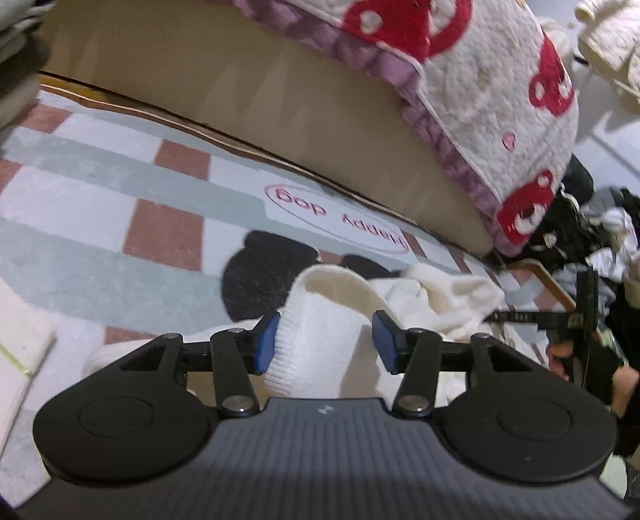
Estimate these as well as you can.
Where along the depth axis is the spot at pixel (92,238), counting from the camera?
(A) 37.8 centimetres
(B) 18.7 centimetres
(B) 18.7 centimetres
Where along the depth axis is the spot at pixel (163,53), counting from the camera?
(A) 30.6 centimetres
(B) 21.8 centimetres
(A) 30.6 centimetres
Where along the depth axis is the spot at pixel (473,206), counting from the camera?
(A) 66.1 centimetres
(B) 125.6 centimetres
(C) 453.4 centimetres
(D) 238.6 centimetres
(A) 66.1 centimetres
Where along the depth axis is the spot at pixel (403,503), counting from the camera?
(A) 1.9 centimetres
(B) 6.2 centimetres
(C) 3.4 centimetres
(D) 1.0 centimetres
(C) 3.4 centimetres
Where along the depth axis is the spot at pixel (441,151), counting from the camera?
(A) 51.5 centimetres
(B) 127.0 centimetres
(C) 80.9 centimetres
(A) 51.5 centimetres
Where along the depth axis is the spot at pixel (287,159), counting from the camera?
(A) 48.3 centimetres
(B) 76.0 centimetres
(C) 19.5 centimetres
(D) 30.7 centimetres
(A) 48.3 centimetres
